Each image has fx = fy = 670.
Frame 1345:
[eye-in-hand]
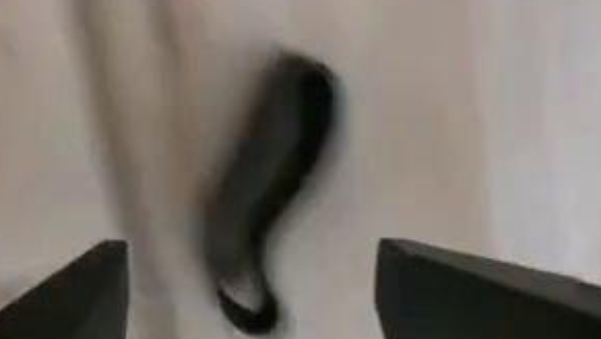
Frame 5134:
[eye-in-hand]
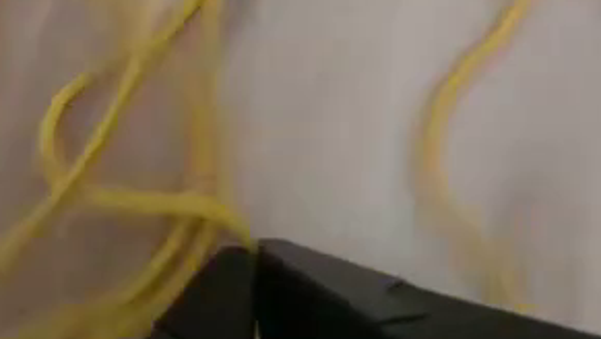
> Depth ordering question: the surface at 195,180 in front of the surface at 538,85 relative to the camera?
yes
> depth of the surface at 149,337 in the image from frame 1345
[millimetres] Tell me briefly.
Estimated at 150 mm.
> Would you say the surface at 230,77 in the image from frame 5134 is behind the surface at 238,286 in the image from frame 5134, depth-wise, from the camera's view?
yes
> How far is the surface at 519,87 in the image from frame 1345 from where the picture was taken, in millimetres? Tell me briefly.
It's about 169 mm away.
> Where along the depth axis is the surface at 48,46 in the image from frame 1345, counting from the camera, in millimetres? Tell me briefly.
126 mm.
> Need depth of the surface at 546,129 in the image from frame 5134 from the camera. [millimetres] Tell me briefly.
The camera is 129 mm from the surface at 546,129 in the image from frame 5134.
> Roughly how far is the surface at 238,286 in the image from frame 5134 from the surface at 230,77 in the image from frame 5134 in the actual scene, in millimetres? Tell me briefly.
The distance is about 40 mm.
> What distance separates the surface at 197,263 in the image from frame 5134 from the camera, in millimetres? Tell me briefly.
It's 108 mm away.
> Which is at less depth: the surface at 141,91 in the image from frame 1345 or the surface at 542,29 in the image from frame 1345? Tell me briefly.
The surface at 141,91 in the image from frame 1345 is nearer the lens.
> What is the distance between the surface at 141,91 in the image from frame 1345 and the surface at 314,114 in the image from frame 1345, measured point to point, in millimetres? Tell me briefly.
About 38 mm.
